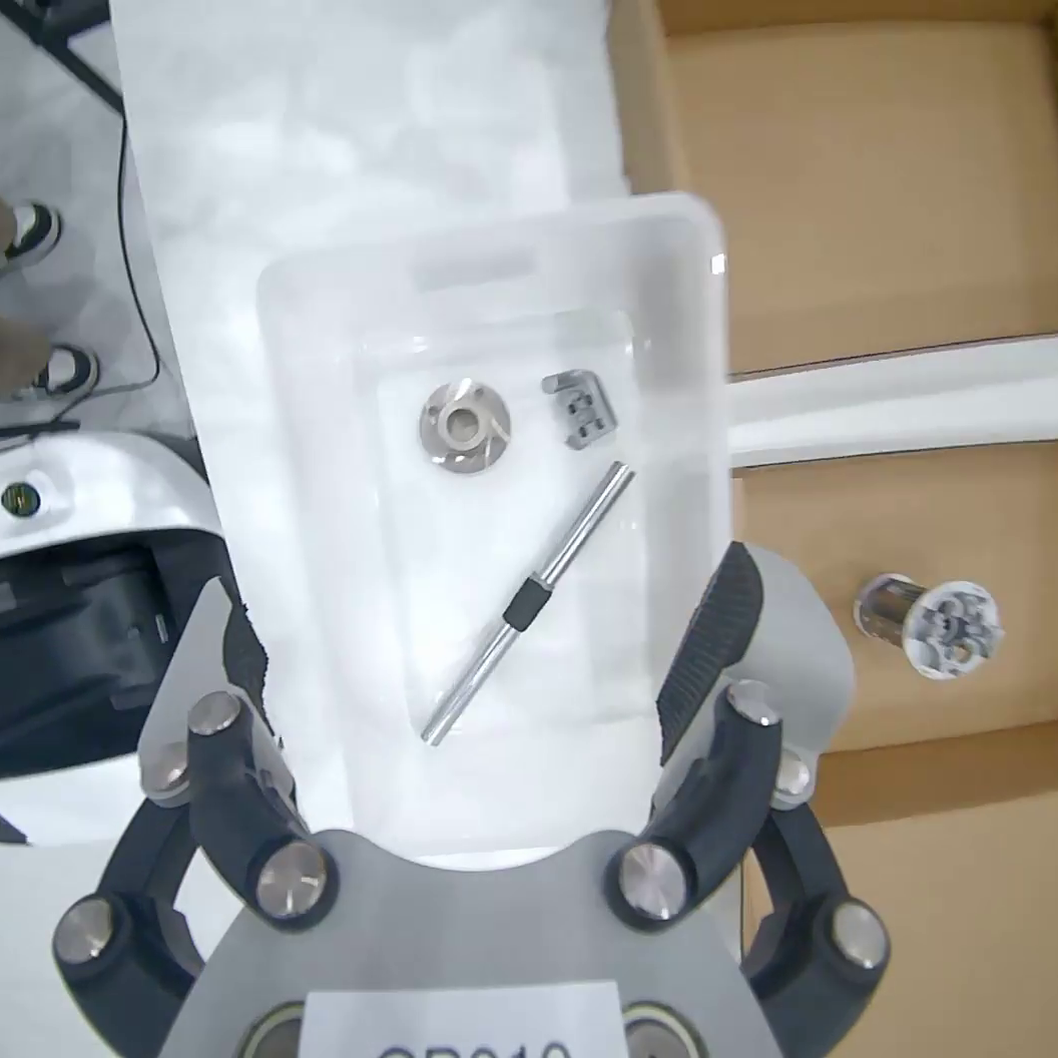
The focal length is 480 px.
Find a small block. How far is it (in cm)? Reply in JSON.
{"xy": [581, 410], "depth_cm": 29.9}
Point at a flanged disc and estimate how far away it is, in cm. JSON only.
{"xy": [465, 426], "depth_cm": 30.4}
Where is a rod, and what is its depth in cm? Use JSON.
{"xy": [570, 547], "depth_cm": 31.4}
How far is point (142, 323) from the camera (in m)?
0.901
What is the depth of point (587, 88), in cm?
27.3
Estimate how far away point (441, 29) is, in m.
0.272
